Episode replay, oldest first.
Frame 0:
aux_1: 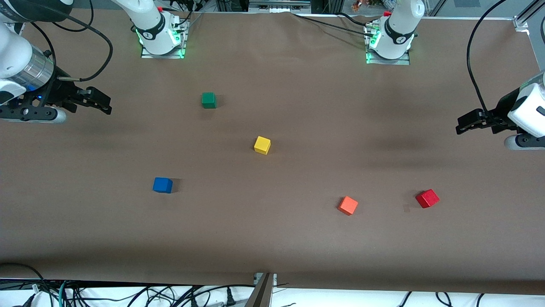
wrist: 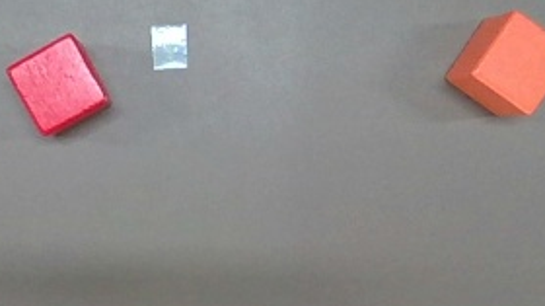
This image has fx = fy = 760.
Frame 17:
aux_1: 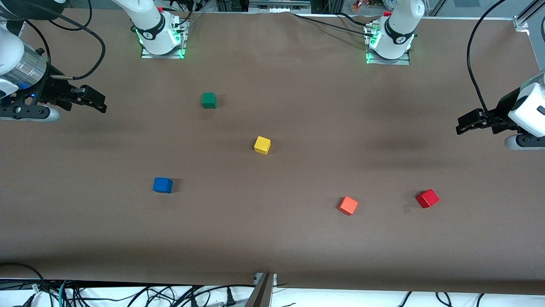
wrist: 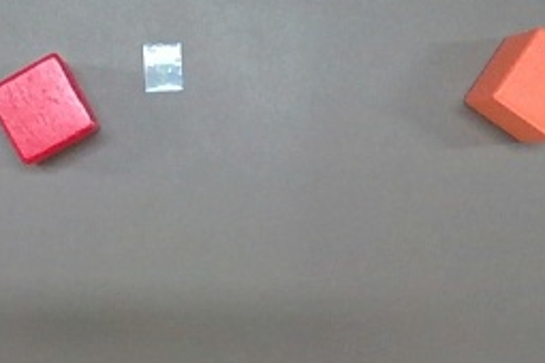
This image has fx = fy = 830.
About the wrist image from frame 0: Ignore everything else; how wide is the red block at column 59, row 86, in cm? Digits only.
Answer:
5.3
